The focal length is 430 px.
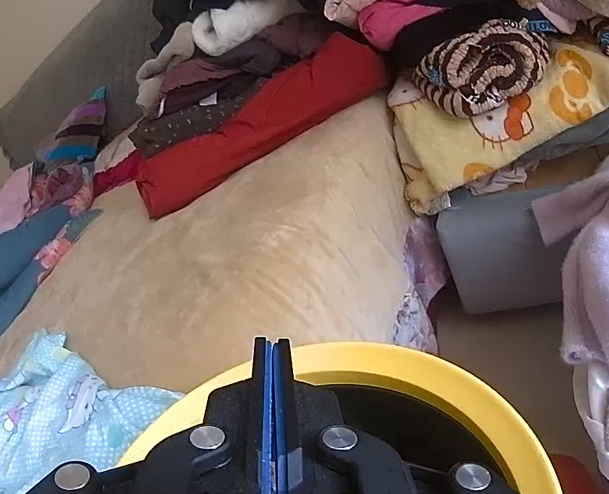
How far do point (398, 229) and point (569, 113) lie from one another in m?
0.329

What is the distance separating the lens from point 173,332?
1.404ft

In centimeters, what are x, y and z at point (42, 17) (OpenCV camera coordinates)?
(-122.8, -111.0, 154.9)

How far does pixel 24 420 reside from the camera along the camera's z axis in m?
0.410

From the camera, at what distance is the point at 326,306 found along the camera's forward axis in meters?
0.467

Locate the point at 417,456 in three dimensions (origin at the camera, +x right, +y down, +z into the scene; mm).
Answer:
(68, 121, 222)

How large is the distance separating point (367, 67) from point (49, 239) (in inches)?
35.81

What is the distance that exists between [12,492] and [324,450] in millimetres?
450

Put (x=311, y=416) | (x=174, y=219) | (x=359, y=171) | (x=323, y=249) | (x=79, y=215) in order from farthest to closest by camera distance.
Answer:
1. (x=79, y=215)
2. (x=174, y=219)
3. (x=359, y=171)
4. (x=323, y=249)
5. (x=311, y=416)

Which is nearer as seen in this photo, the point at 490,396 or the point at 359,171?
the point at 490,396

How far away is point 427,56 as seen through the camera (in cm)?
56.5

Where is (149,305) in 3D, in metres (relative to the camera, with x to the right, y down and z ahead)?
(-0.194, 0.074, 0.512)

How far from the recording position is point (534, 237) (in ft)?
1.890

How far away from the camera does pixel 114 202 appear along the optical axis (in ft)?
3.636

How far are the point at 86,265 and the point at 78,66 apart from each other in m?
1.130

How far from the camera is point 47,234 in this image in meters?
1.016

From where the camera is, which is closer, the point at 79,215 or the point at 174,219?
the point at 174,219

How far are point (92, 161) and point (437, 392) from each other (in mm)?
1579

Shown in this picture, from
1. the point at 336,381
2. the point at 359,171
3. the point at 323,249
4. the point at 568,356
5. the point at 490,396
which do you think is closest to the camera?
the point at 490,396

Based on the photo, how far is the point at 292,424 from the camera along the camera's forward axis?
0.085m

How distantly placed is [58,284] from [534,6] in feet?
3.345

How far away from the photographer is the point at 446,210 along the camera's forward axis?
659 mm

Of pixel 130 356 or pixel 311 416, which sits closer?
pixel 311 416
